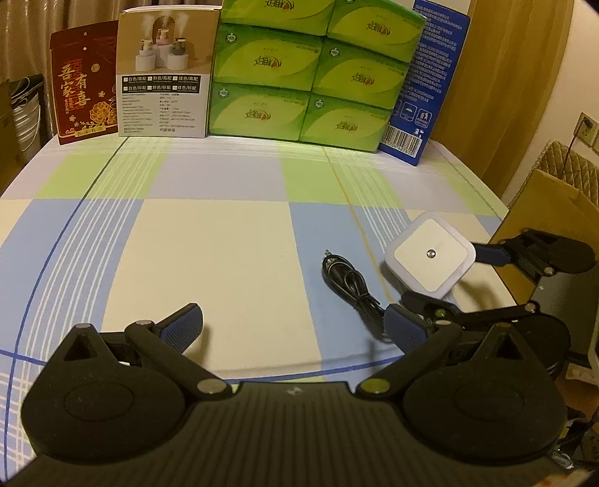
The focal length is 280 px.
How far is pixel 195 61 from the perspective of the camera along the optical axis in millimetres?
275

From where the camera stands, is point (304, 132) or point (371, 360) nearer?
point (371, 360)

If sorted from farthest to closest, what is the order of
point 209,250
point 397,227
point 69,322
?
point 397,227, point 209,250, point 69,322

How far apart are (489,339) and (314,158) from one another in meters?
0.326

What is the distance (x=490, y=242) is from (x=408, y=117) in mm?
234

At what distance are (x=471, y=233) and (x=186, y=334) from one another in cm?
35.4

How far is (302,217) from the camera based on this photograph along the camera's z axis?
10.54 inches

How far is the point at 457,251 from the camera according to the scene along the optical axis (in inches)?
7.81

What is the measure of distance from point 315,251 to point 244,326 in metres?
0.094

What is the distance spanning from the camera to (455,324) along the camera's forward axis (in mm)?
89

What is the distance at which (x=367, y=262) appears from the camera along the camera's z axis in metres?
0.241

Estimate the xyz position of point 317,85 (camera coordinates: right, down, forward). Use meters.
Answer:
(0.031, -0.201, 0.330)

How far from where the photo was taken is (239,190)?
278 millimetres

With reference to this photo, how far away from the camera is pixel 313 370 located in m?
0.161

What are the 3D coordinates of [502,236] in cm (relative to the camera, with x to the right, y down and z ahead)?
(24.3, -0.1, 26.1)

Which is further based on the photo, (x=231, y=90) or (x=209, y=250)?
(x=231, y=90)

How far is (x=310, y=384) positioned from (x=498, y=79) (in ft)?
2.621

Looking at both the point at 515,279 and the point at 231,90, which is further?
the point at 231,90

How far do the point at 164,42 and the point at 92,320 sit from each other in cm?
30.5

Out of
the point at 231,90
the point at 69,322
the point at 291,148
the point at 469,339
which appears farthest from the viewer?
the point at 291,148

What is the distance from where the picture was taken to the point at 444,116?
54.2 cm

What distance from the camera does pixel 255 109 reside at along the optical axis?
0.343 metres

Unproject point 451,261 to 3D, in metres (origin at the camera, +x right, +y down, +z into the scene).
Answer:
(0.125, 0.019, 0.197)
